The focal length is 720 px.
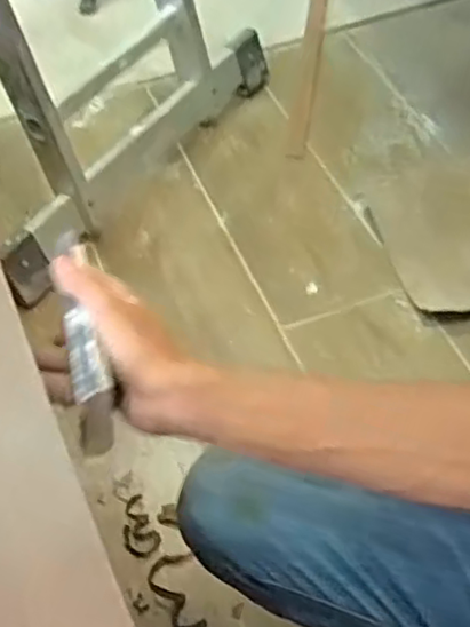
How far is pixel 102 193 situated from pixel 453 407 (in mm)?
871

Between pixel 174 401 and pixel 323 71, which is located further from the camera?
pixel 323 71

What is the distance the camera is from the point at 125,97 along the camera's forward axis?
53.50 inches

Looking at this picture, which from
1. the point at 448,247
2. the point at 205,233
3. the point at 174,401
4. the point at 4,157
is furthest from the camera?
the point at 4,157

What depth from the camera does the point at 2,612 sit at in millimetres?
343

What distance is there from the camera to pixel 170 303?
3.589ft

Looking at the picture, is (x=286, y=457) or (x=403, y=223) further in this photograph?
(x=403, y=223)

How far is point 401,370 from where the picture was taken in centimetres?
101.2

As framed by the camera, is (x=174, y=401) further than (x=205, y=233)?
No

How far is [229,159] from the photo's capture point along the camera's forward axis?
4.142 ft

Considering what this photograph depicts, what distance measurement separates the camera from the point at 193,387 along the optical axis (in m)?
0.431

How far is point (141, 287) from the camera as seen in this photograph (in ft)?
3.621

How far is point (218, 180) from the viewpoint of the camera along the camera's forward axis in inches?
48.06

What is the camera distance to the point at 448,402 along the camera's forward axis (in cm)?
40.6

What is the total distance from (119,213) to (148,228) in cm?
5.2

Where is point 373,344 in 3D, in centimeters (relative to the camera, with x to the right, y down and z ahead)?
(19.5, 4.7, 102.7)

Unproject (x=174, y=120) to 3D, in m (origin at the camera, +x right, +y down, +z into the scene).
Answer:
(-0.103, -0.316, 1.252)

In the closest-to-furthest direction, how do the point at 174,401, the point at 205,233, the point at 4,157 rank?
the point at 174,401
the point at 205,233
the point at 4,157

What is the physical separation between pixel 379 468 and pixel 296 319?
65.3 cm

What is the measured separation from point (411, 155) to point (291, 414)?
0.916m

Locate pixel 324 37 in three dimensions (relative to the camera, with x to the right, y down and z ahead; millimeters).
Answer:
(173, -535, 1507)

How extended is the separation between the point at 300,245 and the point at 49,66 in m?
0.903

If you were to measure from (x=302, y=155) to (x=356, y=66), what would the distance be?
0.883ft
